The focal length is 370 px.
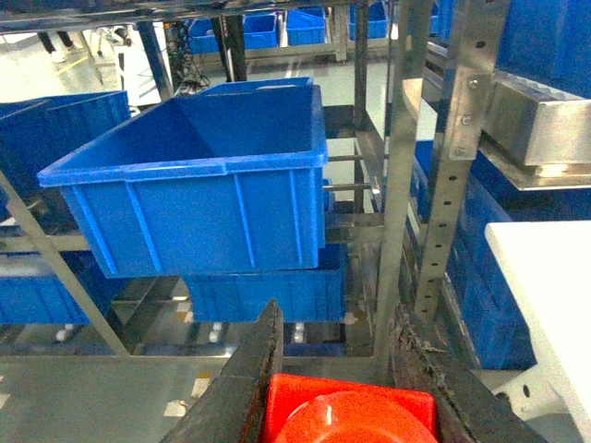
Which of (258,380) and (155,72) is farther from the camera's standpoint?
(155,72)

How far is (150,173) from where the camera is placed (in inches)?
16.79

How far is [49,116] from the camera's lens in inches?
35.41

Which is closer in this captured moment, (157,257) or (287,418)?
(287,418)

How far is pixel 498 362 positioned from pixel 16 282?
1189 mm

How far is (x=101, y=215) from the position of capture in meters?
0.472

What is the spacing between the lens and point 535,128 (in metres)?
0.395

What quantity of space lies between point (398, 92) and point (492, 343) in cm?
51.1

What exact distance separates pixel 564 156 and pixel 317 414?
46.3cm

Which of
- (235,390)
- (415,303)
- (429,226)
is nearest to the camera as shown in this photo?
(235,390)

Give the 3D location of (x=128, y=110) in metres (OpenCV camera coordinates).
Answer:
(-0.590, -0.410, 1.263)

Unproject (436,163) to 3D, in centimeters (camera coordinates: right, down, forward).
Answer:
(21.7, -10.6, 59.1)

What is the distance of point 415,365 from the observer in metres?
0.079

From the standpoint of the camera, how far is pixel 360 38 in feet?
3.568

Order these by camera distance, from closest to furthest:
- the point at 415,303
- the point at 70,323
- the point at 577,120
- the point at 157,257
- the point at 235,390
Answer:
1. the point at 235,390
2. the point at 577,120
3. the point at 157,257
4. the point at 415,303
5. the point at 70,323

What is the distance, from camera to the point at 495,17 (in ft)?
1.443

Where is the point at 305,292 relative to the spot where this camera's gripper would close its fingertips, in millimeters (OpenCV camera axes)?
(2, 136, 833)

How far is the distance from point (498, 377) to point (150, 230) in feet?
2.291

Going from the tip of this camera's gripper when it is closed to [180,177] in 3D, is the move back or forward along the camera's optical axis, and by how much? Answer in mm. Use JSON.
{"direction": "forward", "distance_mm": 333}

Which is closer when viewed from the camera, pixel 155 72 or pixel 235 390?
pixel 235 390

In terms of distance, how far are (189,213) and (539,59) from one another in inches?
20.94

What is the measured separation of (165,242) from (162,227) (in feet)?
0.076

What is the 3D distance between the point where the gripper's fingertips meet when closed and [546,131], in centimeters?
41.1

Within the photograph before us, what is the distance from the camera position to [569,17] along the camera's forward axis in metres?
0.465

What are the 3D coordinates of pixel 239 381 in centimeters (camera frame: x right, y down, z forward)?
(-1.1, 2.8, 6.8)

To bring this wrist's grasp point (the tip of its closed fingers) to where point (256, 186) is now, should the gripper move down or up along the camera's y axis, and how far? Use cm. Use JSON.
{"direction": "up", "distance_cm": 7.4}

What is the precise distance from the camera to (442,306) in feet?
2.990
